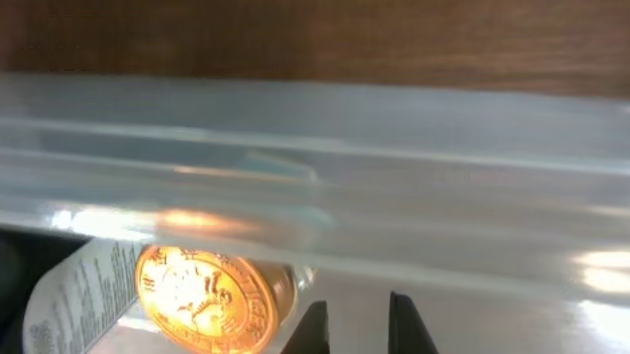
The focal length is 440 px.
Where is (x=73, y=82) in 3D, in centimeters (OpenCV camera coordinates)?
(-8.8, -3.5, 16.3)

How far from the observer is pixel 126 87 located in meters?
0.157

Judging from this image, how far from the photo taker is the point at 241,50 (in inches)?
5.51

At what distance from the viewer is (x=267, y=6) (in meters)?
0.132

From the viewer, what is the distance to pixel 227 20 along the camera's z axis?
13.7 cm

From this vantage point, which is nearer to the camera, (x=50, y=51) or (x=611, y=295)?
(x=611, y=295)

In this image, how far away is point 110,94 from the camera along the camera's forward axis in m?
0.159

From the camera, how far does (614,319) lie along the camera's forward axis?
0.140 metres

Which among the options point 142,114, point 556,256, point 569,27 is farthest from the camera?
point 142,114

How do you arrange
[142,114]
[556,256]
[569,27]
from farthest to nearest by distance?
[142,114], [556,256], [569,27]

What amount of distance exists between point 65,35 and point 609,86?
0.176 m

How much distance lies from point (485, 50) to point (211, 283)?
10.0 centimetres

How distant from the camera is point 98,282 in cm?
13.6

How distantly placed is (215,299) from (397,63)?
0.280 feet

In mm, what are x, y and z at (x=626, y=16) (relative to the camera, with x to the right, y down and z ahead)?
(81, -42, 106)

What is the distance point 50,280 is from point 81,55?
0.268 ft

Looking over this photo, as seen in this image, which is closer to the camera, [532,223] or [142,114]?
[532,223]

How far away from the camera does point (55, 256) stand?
12.3 centimetres

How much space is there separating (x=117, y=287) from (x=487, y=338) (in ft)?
0.426

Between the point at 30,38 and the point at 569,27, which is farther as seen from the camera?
the point at 30,38

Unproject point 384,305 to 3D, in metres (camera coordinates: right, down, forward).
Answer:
(0.026, 0.048, 0.164)

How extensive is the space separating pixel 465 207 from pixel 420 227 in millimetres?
16

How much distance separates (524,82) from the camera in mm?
120
